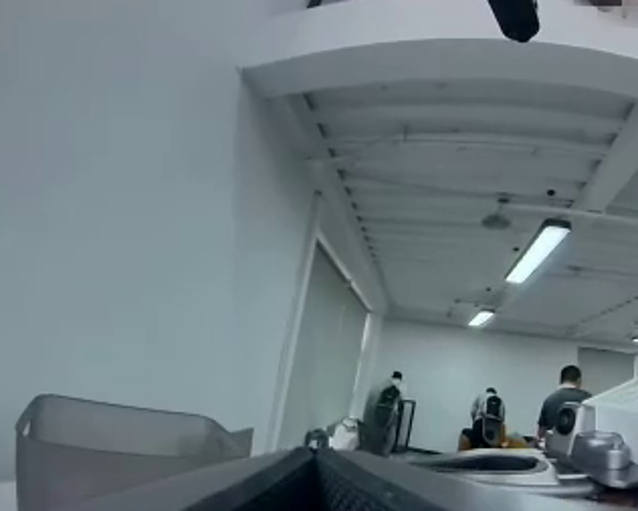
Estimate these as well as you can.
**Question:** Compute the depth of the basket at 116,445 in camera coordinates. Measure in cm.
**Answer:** 46.1 cm

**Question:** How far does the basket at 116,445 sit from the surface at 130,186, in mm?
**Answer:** 743 mm

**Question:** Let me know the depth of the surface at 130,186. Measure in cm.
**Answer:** 86.5 cm

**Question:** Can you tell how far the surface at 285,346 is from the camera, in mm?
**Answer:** 1927 mm

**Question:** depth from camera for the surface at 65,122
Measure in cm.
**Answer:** 64.8 cm

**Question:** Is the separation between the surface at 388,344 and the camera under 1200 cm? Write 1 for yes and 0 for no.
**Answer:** 1

